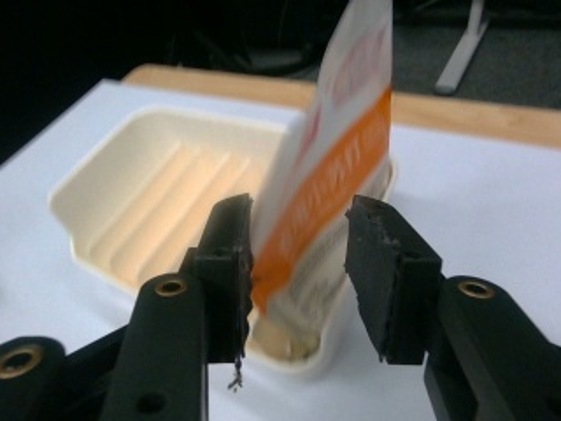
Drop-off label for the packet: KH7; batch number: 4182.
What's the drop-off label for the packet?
The packet's drop-off label is KH7.
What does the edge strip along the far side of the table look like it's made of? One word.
Wood
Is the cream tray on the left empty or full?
It's empty
Which is closest to the camera between the tray at 146,185 and the point at 141,32? Use a full sentence.
Looking at the tray at 146,185 and the point at 141,32, what sits nearer the lens is the tray at 146,185.
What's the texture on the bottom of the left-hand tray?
Raised parallel ridges
